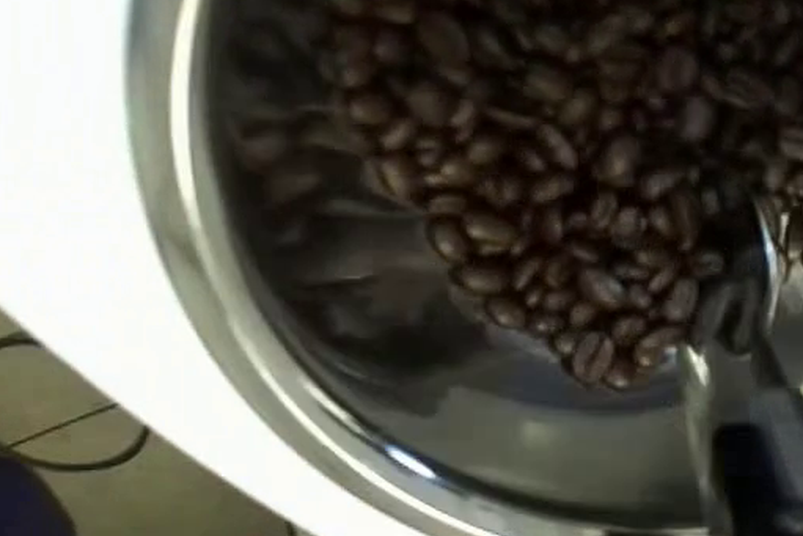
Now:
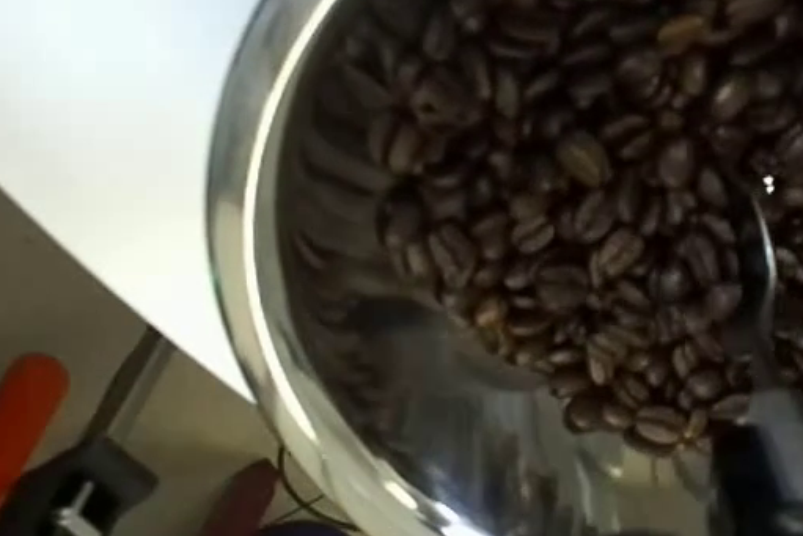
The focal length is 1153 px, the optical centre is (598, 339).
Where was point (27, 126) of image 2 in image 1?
out of view
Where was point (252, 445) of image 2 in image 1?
out of view
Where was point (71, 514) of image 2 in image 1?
out of view
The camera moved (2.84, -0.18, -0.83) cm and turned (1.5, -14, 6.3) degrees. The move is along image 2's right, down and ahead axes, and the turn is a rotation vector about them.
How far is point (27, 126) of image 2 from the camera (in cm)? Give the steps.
Same point in image 1: out of view, so can't triangulate
Estimated depth ≈ 29.3 cm
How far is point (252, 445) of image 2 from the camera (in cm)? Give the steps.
Same point in image 1: out of view, so can't triangulate
Estimated depth ≈ 153.2 cm
